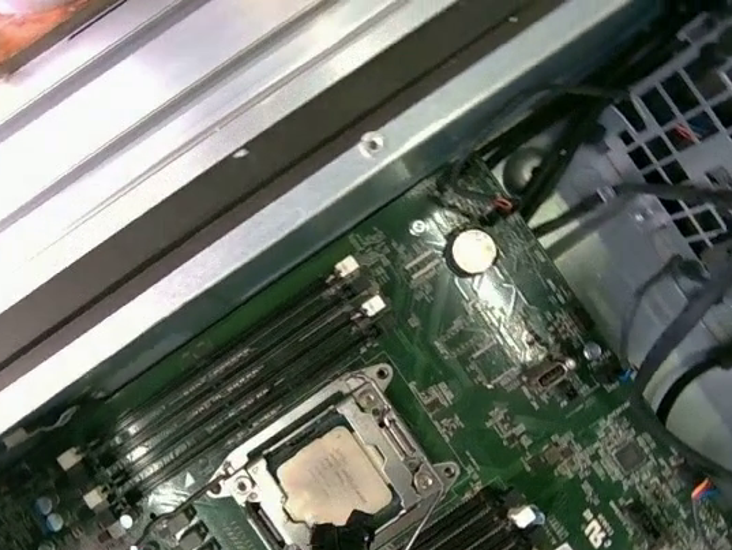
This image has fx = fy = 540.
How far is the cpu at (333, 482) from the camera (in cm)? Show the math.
Actual span ≈ 4.6 cm
Edge pixels: (286, 509), (373, 460)
Span in the image = √((373 − 286)² + (509 − 460)²) = 100 px
Distance = focal length × actual span / span in the image = 540 × 4.6 / 100 = 24.8 cm
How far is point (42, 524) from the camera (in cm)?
25.4
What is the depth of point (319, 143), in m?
0.10
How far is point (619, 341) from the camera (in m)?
0.27
